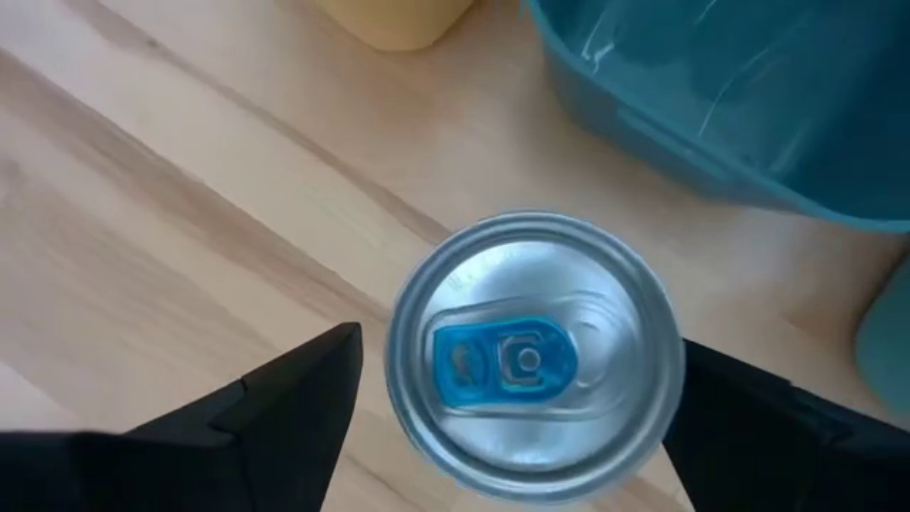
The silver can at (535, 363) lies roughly 0.032 metres from the fingertips.
